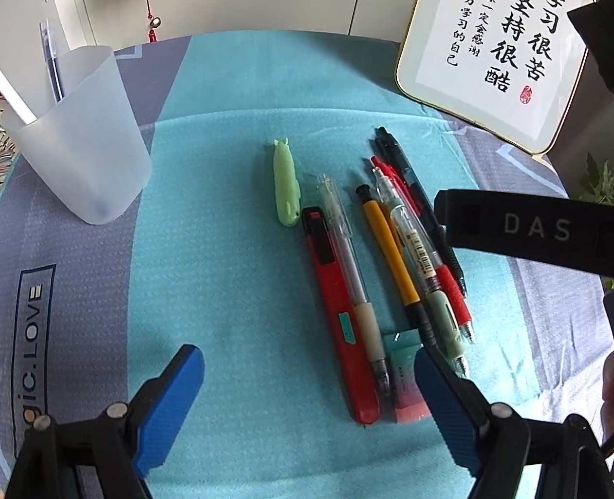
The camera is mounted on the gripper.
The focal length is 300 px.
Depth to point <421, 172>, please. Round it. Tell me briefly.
Looking through the camera, point <421, 172> is about 0.21 m away.
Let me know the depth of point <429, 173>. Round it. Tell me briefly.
The range from the camera to point <429, 173> is 0.21 m.
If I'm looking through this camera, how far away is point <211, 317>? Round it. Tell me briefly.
Point <211, 317> appears at a camera distance of 0.15 m.
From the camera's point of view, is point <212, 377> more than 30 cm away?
Nope.
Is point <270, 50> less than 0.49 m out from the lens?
Yep.
